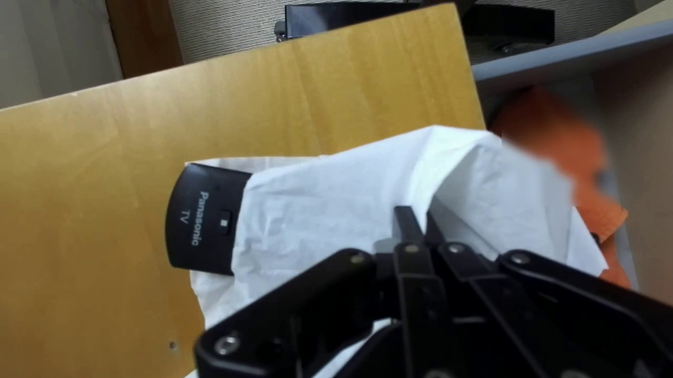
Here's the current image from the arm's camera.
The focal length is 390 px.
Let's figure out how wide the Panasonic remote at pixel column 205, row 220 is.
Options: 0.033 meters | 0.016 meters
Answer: 0.033 meters
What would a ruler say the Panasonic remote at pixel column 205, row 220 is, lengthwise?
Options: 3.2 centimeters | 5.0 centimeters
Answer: 5.0 centimeters
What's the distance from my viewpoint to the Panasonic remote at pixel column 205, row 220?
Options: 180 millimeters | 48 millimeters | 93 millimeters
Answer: 180 millimeters
